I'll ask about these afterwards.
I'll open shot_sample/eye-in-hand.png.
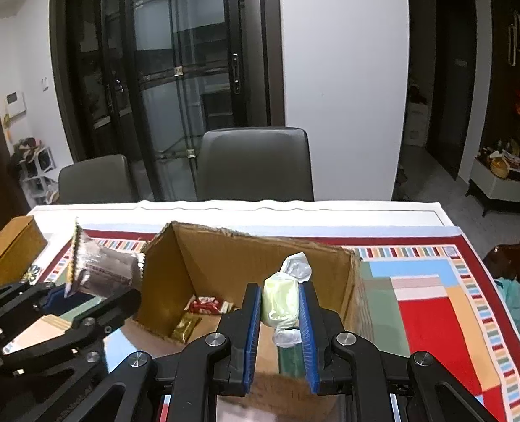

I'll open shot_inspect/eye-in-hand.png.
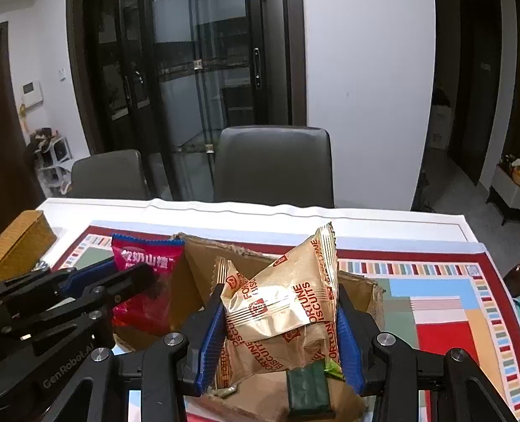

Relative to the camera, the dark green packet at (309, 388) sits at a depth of two hundred forty-three millimetres.
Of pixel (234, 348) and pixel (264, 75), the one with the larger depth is pixel (264, 75).
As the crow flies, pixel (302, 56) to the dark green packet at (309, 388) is one thousand one hundred seventy-eight millimetres.
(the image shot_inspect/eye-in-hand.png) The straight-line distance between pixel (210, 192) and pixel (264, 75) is eight hundred sixty-one millimetres.
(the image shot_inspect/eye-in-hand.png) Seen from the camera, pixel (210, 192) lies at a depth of one thousand seven hundred twenty-seven millimetres.
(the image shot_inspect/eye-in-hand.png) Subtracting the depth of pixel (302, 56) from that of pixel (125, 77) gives three hundred ninety millimetres.
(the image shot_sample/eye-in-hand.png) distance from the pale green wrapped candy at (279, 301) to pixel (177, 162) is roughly one thousand six hundred nineteen millimetres
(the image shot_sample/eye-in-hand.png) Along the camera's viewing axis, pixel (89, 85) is one thousand five hundred seven millimetres out.
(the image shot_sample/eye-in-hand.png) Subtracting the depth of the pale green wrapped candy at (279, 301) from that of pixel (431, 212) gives four hundred twenty-seven millimetres.
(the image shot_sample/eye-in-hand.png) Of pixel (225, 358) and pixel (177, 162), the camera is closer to pixel (225, 358).
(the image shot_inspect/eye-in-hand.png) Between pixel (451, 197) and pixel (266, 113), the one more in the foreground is pixel (266, 113).
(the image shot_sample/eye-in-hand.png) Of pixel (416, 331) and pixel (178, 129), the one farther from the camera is pixel (178, 129).
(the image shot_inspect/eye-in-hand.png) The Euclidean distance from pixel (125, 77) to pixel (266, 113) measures one thousand seventeen millimetres.
